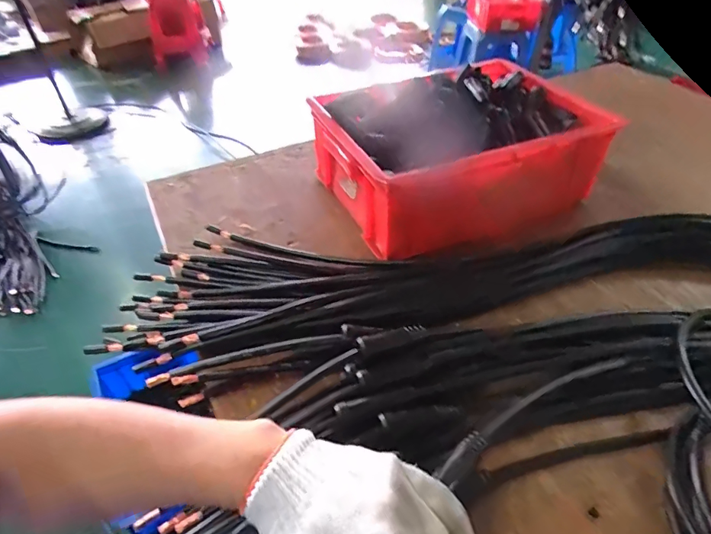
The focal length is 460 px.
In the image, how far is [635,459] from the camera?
44.3cm

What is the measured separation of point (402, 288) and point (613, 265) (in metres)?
0.29

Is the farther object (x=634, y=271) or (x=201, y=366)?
(x=634, y=271)

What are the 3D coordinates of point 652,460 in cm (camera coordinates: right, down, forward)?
(28.6, 18.6, 44.0)

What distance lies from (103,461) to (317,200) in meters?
0.53

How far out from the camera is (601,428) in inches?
18.30

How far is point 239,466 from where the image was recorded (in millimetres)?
315

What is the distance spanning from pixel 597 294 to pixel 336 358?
37.0 cm

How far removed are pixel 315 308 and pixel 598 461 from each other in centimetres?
33.2

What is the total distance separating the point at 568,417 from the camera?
1.538ft

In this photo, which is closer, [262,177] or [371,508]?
[371,508]

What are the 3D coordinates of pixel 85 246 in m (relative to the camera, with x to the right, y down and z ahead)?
(-1.163, -0.087, 1.965)

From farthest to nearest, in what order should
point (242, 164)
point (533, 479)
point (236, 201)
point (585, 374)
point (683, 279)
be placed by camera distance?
point (242, 164) > point (236, 201) > point (683, 279) > point (585, 374) > point (533, 479)

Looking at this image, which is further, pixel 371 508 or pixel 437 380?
pixel 437 380

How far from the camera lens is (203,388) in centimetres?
49.9

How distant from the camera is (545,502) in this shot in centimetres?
41.1

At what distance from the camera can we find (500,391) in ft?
1.53

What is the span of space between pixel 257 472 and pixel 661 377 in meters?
0.43

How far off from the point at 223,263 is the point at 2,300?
157.1 centimetres

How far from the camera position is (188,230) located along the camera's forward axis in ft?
2.49

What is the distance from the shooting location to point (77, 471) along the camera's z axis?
343 mm

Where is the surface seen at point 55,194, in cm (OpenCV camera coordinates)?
(-142.0, -34.1, 216.1)

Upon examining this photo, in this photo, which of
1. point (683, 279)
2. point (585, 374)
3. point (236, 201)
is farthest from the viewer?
point (236, 201)
